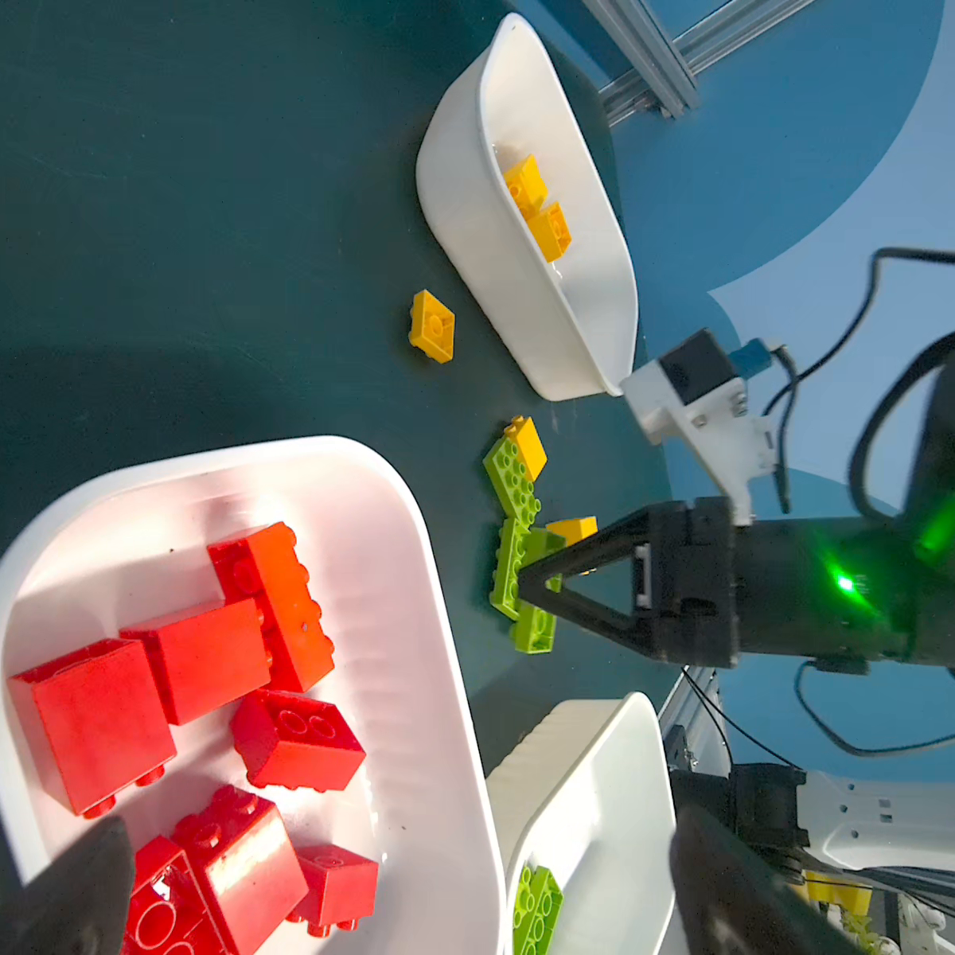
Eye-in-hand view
In gripper coordinates, the offset from the fingertips to the yellow lego seen at x=431, y=336 is 2.1 centimetres right, 3.1 centimetres up and 28.6 centimetres forward.
In this image, the green brick seen at x=505, y=469 sits on the gripper's right.
